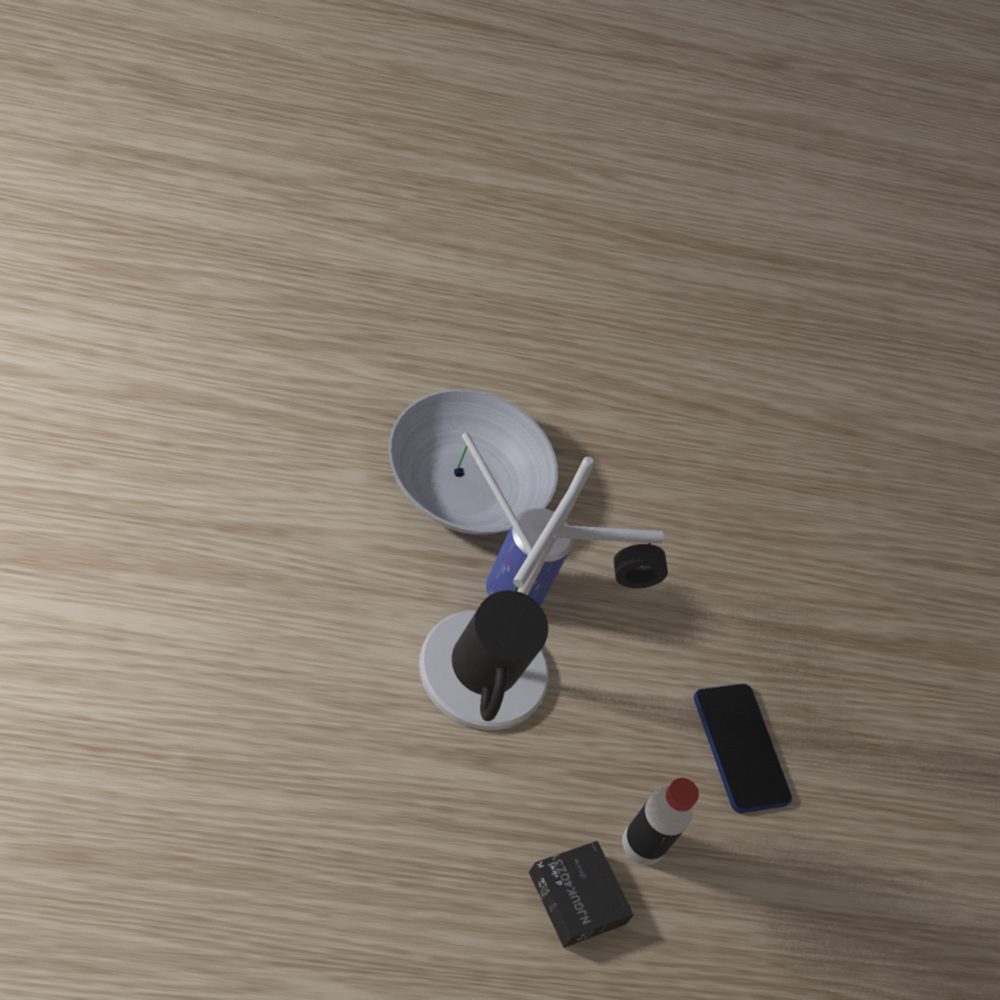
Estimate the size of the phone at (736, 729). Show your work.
Real size ≈ 14.4 cm
Endpoints: (721, 686), (764, 809)
Apparent size = √((764 - 721)² + (809 - 686)²) = 130 px
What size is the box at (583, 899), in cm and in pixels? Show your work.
Real size ≈ 8.6 cm
Endpoints: (562, 853), (599, 934)
Apparent size = √((599 - 562)² + (934 - 853)²) = 89 px
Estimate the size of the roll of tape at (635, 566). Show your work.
Real size ≈ 4.9 cm
Endpoints: (614, 569), (666, 562)
Apparent size = √((666 - 614)² + (569 - 562)²) = 52 px
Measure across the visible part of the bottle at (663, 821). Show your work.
Real size ≈ 4.4 cm
Endpoints: (644, 806), (680, 834)
Apparent size = √((680 - 644)² + (834 - 806)²) = 46 px
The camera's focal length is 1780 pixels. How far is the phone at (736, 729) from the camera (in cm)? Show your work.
Distance from the camera = focal length · real size / apparent size = 1780 · 14.4 / 130 = 197.2 cm
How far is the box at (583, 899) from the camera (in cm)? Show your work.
Distance from the camera = focal length · real size / apparent size = 1780 · 8.6 / 89 = 172.0 cm
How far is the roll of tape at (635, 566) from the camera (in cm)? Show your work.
Distance from the camera = focal length · real size / apparent size = 1780 · 4.9 / 52 = 167.7 cm
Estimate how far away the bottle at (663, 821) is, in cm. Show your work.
Distance from the camera = focal length · real size / apparent size = 1780 · 4.4 / 46 = 170.3 cm
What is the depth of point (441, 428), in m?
2.032
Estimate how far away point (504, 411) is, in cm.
203.7
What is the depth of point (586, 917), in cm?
172.7
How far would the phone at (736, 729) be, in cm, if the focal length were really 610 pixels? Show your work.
Distance from the camera = focal length · real size / apparent size = 610 · 14.4 / 130 = 67.6 cm
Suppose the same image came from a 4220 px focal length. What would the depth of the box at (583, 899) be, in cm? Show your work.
Distance from the camera = focal length · real size / apparent size = 4220 · 8.6 / 89 = 407.8 cm
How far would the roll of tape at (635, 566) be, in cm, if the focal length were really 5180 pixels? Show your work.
Distance from the camera = focal length · real size / apparent size = 5180 · 4.9 / 52 = 488.1 cm
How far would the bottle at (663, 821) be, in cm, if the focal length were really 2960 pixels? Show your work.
Distance from the camera = focal length · real size / apparent size = 2960 · 4.4 / 46 = 283.1 cm
